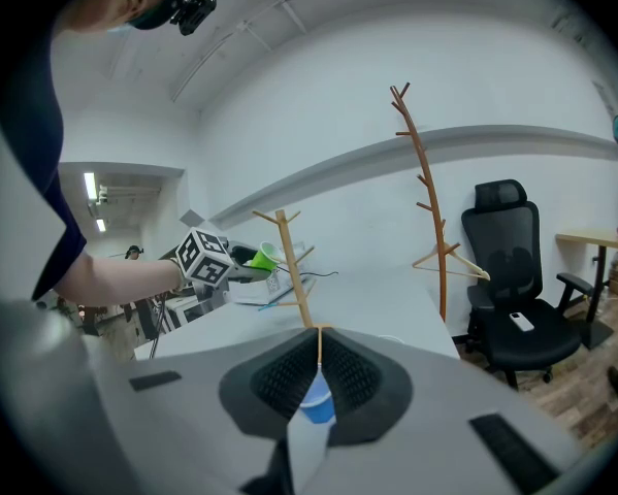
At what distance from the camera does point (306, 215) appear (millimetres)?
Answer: 1200
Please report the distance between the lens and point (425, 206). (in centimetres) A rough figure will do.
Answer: 63
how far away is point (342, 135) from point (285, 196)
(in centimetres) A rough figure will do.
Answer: 65
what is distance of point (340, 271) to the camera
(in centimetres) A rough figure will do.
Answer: 113
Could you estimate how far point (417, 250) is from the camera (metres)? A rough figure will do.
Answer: 0.87
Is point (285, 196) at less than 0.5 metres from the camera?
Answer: No
